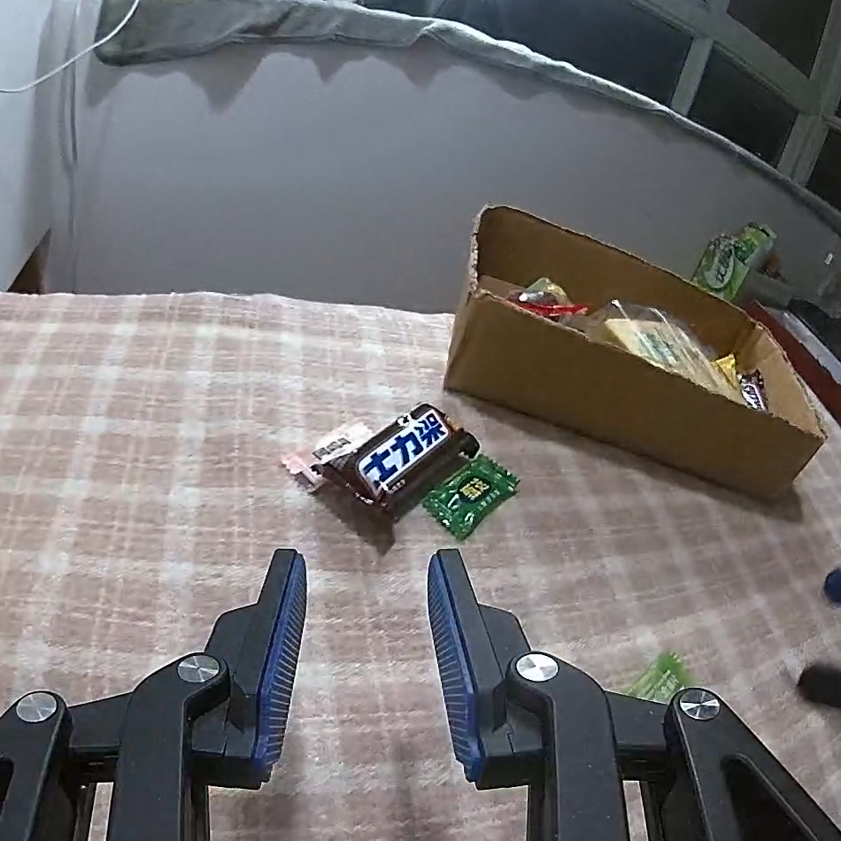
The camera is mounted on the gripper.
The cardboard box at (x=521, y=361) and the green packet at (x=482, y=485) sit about 73 millimeters from each other.
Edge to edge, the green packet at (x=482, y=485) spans 25 millimeters.
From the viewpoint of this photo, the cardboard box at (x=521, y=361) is 278 millimeters away.
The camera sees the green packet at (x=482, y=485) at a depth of 251 millimeters.
